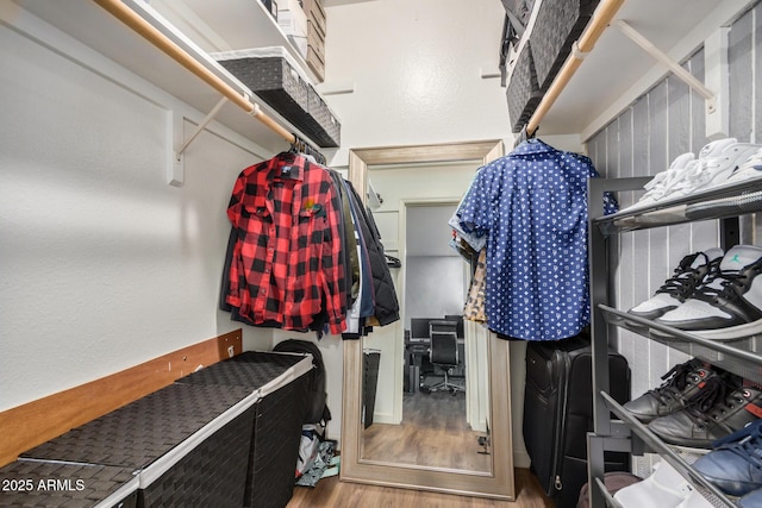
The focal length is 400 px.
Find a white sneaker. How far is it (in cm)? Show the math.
Pixel: (680, 284)
Edges: (641, 317), (720, 249)
Apparent span = √((720 − 641)² + (317 − 249)²) = 104 px
Real span ≈ 24.8 cm
Distance from the camera = focal length × real span / apparent span = 400 × 24.8 / 104 = 95.4 cm
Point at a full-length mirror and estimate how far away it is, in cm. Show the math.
Pixel: (430, 349)
Edges: (416, 149), (433, 488)
Apparent span = √((433 − 416)² + (488 − 149)²) = 339 px
Real span ≈ 164.5 cm
Distance from the camera = focal length × real span / apparent span = 400 × 164.5 / 339 = 194.1 cm
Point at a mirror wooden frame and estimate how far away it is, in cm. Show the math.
Pixel: (497, 365)
Edges: (414, 148), (436, 490)
Apparent span = √((436 − 414)² + (490 − 148)²) = 343 px
Real span ≈ 154.6 cm
Distance from the camera = focal length × real span / apparent span = 400 × 154.6 / 343 = 180.3 cm
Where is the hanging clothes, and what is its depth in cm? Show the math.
Pixel: (532, 239)
Edges: (528, 142), (539, 339)
Apparent span = √((539 − 528)² + (339 − 142)²) = 197 px
Real span ≈ 76.7 cm
Distance from the camera = focal length × real span / apparent span = 400 × 76.7 / 197 = 155.7 cm
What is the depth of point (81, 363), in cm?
108.8
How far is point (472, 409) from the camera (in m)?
1.856
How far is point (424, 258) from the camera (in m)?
1.941
